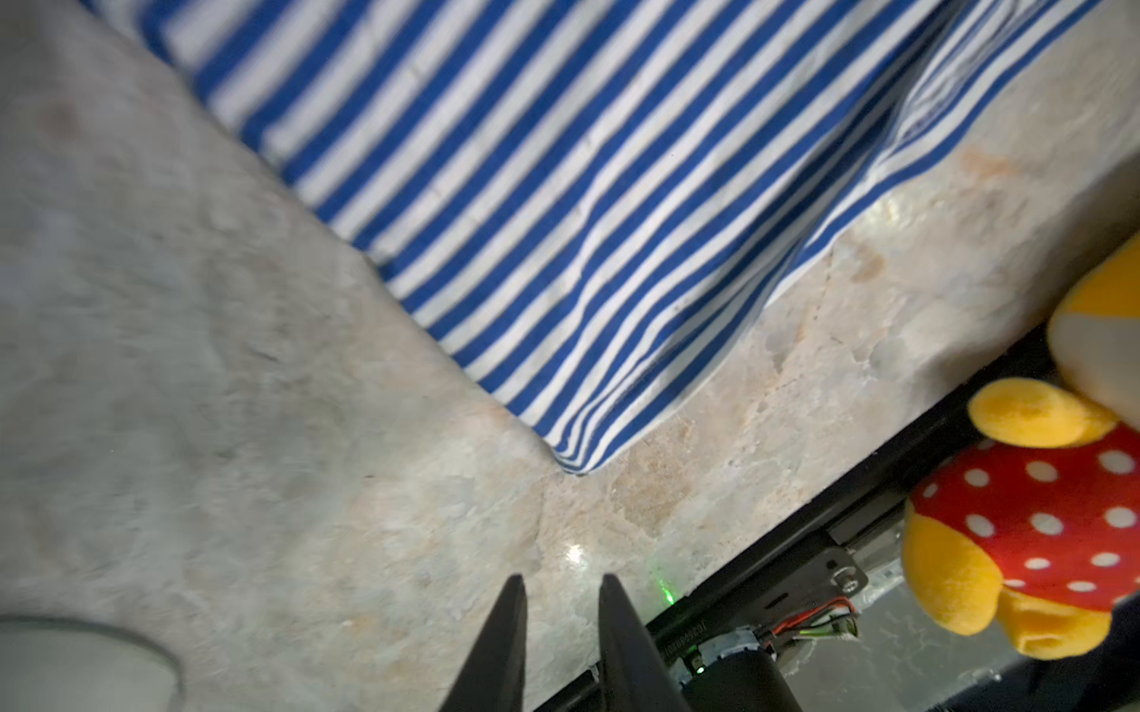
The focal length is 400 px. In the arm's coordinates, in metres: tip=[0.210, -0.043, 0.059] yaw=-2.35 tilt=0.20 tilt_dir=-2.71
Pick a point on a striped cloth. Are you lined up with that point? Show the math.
Striped cloth: at (588, 171)
Spot straight below the gripper: (529, 428)
Gap right in the picture ≈ 0.018 m
Gap up in the picture ≈ 0.078 m
Picture right, in the arm's axes = (cos(yaw), sin(yaw)) = (cos(-2.35), sin(-2.35)) = (-0.703, -0.711)
Picture up, in the arm's axes = (-sin(yaw), cos(yaw)) = (0.711, -0.703)
Move = gap right × picture right + gap up × picture up = 0.018 × (-0.703, -0.711) + 0.078 × (0.711, -0.703) = (0.043, -0.068) m
Target = tip + move = (0.210, -0.043) + (0.043, -0.068) = (0.253, -0.111) m
Distance to move = √(0.043² + (-0.068)²) = 0.080 m
Lined up (within 0.02 m)? 0.080 ≥ 0.02, so no
